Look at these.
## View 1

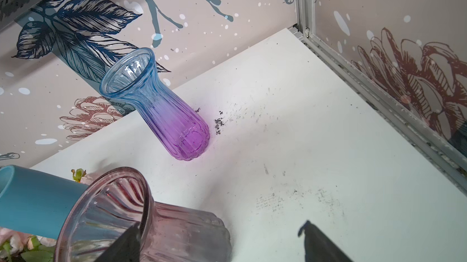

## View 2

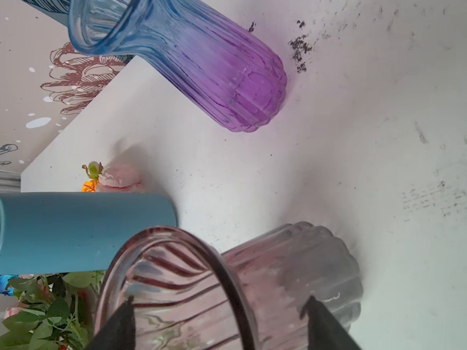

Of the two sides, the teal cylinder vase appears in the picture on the left.
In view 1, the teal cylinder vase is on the left.
